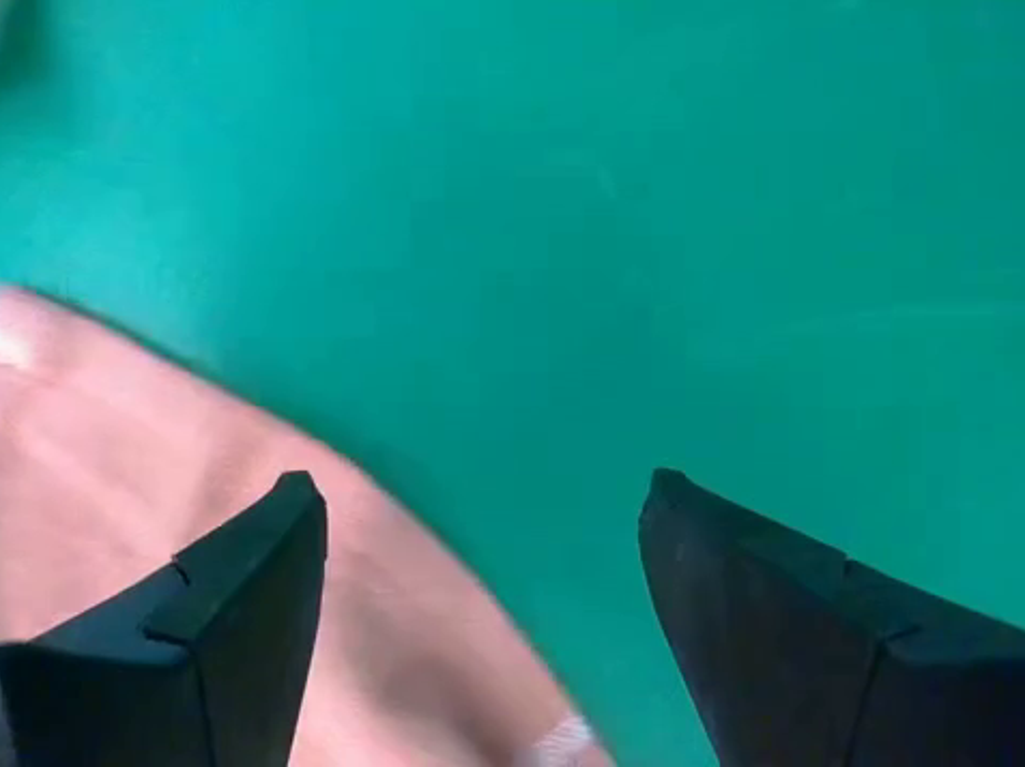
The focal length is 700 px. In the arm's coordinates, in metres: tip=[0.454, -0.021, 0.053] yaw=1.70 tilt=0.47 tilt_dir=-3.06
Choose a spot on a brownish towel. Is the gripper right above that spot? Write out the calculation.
Brownish towel: pixel (89, 456)
Where the gripper would land: (460, 498)
Gap right in the picture ≈ -0.075 m
Gap up in the picture ≈ 0.009 m
Picture right, in the arm's axes = (cos(yaw), sin(yaw)) = (cos(1.70), sin(1.70)) = (-0.129, 0.992)
Picture up, in the arm's axes = (-sin(yaw), cos(yaw)) = (-0.992, -0.129)
Move = gap right × picture right + gap up × picture up = -0.075 × (-0.129, 0.992) + 0.009 × (-0.992, -0.129) = (0.001, -0.076) m
New position = tip + move = (0.454, -0.021) + (0.001, -0.076) = (0.455, -0.097) m
Length of the move = √(0.001² + (-0.076)²) = 0.076 m
Lined up (within 0.02 m)? 0.076 ≥ 0.02, so no
